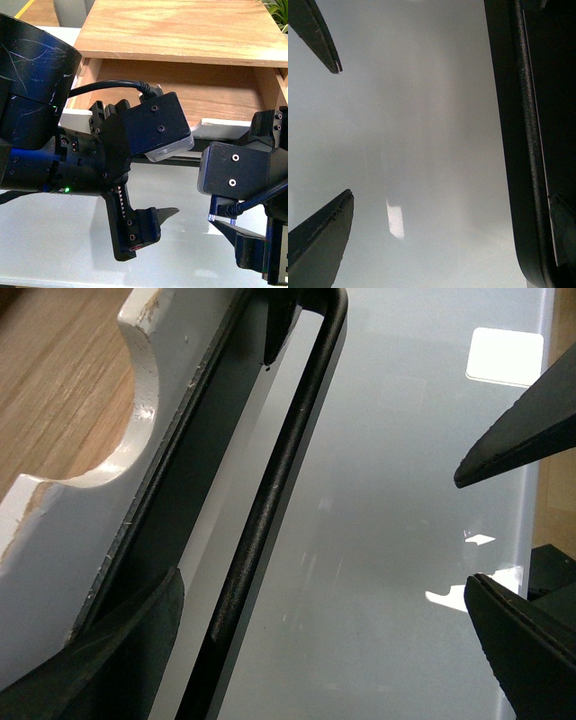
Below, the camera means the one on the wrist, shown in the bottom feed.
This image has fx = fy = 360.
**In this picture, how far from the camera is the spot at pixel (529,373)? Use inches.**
Roughly 11.6 in from the viewpoint.

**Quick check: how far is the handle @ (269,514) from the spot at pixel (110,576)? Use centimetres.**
Roughly 4.2 cm.

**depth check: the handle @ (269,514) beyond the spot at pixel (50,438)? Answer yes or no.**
no

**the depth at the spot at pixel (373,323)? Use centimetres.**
It's 34.5 cm away.

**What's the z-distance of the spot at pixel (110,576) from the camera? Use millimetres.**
Estimated at 87 mm.

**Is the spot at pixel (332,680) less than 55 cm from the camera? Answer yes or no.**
yes

